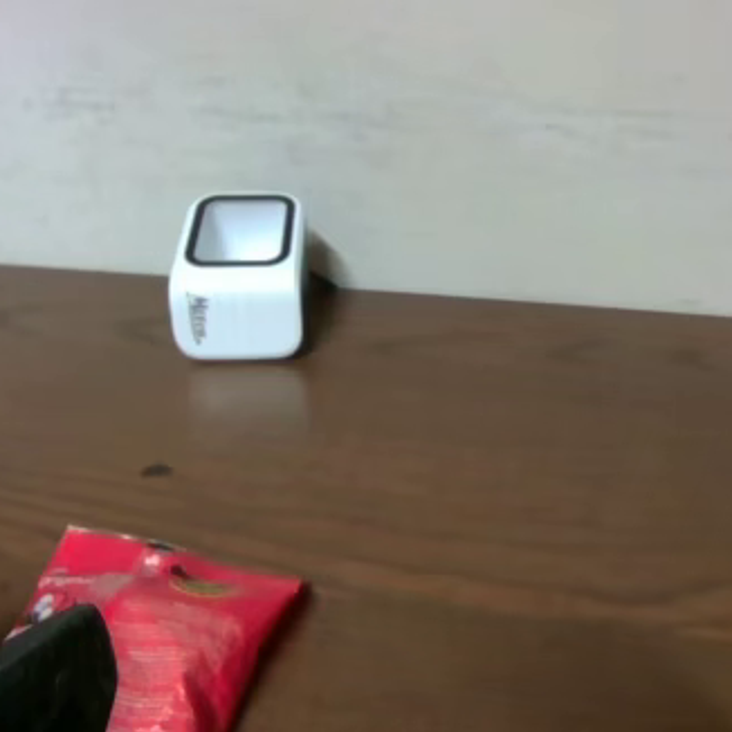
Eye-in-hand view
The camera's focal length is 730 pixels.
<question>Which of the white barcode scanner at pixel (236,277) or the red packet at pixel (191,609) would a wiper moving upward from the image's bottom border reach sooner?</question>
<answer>the red packet</answer>
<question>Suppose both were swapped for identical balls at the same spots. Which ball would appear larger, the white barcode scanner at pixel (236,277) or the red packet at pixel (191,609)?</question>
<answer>the red packet</answer>
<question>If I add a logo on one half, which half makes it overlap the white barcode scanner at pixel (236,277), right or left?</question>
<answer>left</answer>
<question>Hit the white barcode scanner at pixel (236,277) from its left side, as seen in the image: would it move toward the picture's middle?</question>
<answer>yes</answer>
